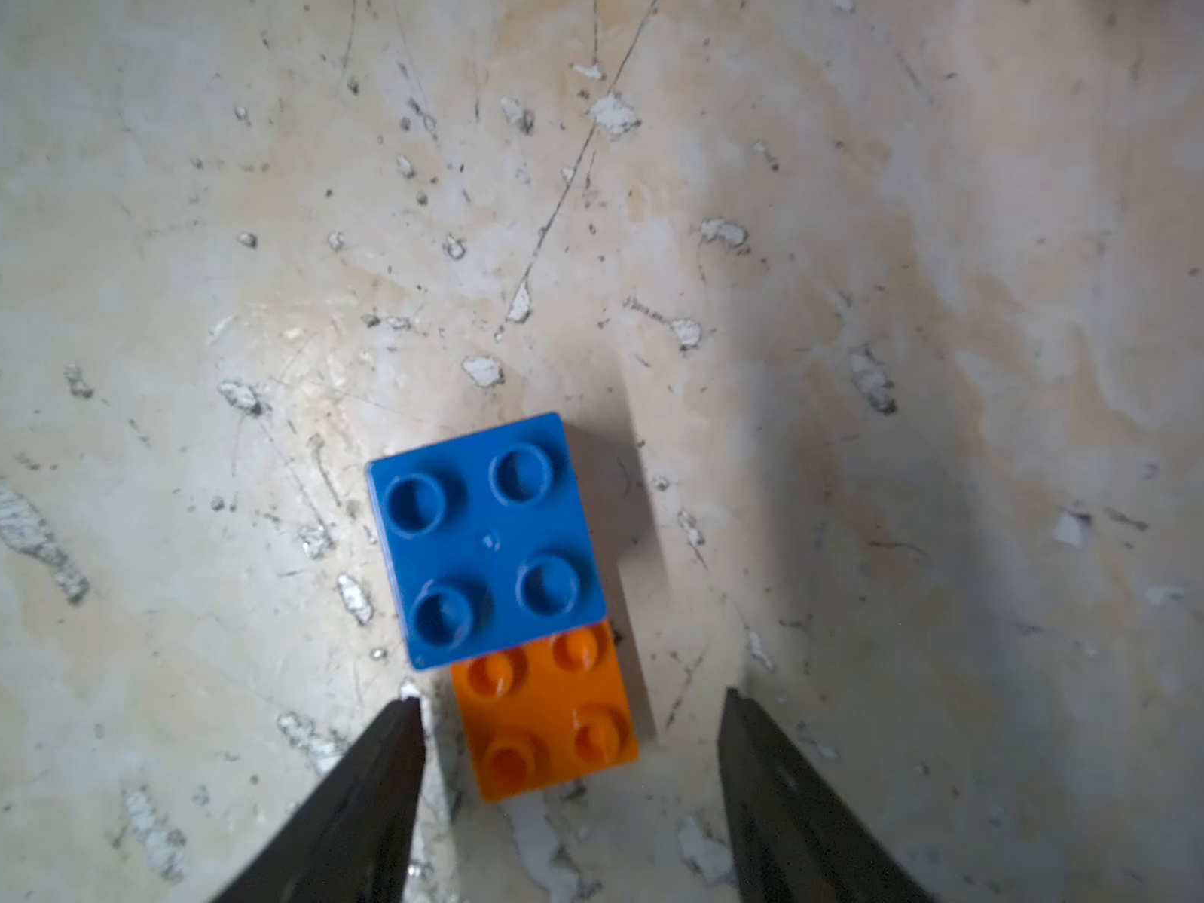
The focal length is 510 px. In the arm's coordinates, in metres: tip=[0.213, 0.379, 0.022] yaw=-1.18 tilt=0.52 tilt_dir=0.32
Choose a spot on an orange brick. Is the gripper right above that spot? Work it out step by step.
Orange brick: pixel (549, 719)
Where the gripper would land: (553, 730)
Gap right in the picture ≈ -0.001 m
Gap up in the picture ≈ 0.003 m
Picture right, in the arm's axes = (cos(yaw), sin(yaw)) = (cos(-1.18), sin(-1.18)) = (0.381, -0.925)
Picture up, in the arm's axes = (-sin(yaw), cos(yaw)) = (0.925, 0.381)
Move = gap right · picture right + gap up · picture up = -0.001 · (0.381, -0.925) + 0.003 · (0.925, 0.381) = (0.002, 0.002) m
Target = tip + move = (0.213, 0.379) + (0.002, 0.002) = (0.215, 0.381) m
Distance to move = √(0.002² + 0.002²) = 0.003 m
Lined up (within 0.02 m)? 0.003 < 0.02, so yes
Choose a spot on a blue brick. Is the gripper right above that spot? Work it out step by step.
Blue brick: pixel (487, 538)
Where the gripper would land: (553, 730)
Gap right in the picture ≈ -0.012 m
Gap up in the picture ≈ 0.034 m
Picture right, in the arm's axes = (cos(yaw), sin(yaw)) = (cos(-1.18), sin(-1.18)) = (0.381, -0.925)
Picture up, in the arm's axes = (-sin(yaw), cos(yaw)) = (0.925, 0.381)
Move = gap right · picture right + gap up · picture up = -0.012 · (0.381, -0.925) + 0.034 · (0.925, 0.381) = (0.027, 0.024) m
Target = tip + move = (0.213, 0.379) + (0.027, 0.024) = (0.240, 0.403) m
Distance to move = √(0.027² + 0.024²) = 0.036 m
Lined up (within 0.02 m)? 0.036 ≥ 0.02, so no
